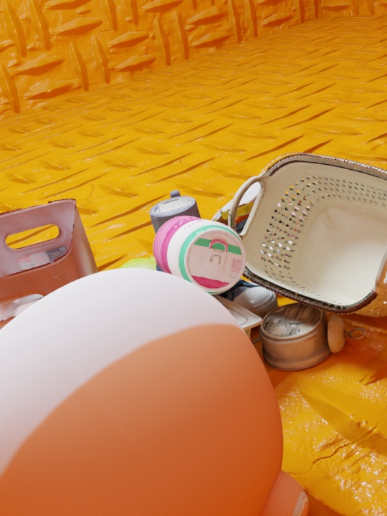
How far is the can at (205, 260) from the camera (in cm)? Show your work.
Opposite edges: (157, 230), (243, 271)
Real span ≈ 12.1 cm
Span in the image = √((243 - 157)² + (271 - 230)²) = 95 px
Focal length ≈ 660 px
Depth = focal length × real span / span in the image = 660 × 12.1 / 95 = 84.1 cm
